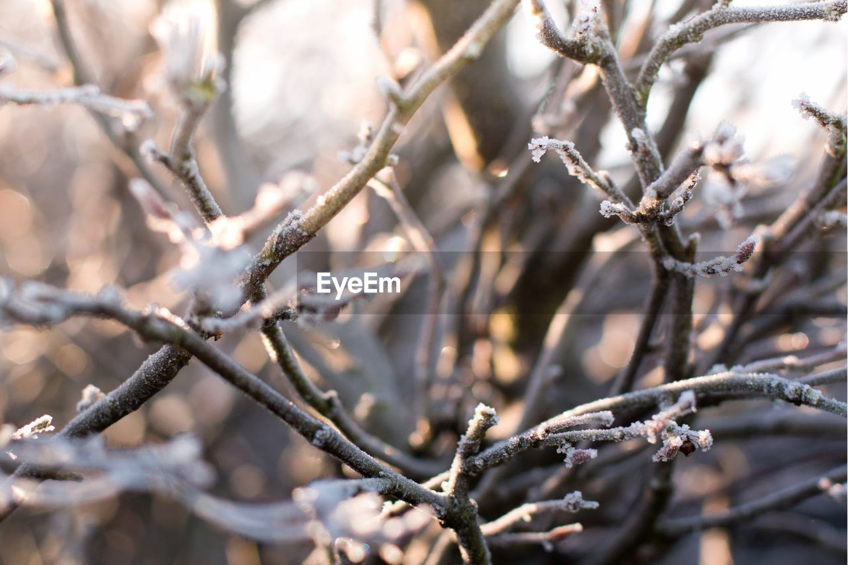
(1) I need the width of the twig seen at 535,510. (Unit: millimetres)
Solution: around 5 mm
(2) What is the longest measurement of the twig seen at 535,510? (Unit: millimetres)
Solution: around 45 mm
